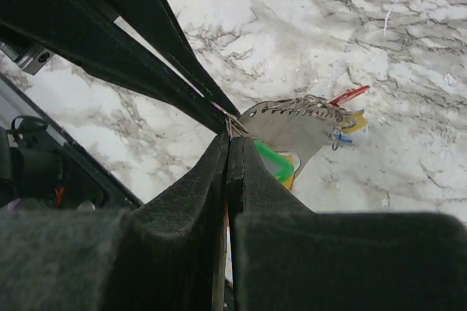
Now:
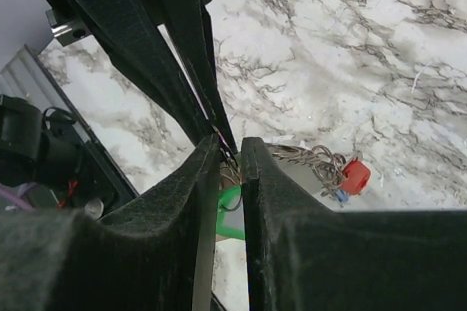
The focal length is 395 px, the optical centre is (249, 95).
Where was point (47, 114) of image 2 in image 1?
[16, 125]
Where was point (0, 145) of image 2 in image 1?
out of view
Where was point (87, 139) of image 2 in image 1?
[64, 142]
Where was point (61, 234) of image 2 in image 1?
on the gripper
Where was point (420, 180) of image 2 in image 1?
[405, 126]
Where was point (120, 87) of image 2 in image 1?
[84, 81]
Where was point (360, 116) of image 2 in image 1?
[335, 69]
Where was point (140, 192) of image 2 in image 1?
[128, 186]
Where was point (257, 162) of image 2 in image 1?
on the gripper
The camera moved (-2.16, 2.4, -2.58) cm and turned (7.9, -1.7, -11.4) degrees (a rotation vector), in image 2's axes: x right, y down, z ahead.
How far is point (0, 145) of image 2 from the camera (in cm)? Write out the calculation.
Same point in image 1: out of view, so can't triangulate
Depth: about 40.7 cm
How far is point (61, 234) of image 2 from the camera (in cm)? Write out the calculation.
Same point in image 1: it moves with the camera, so can't triangulate
Depth: about 3.3 cm
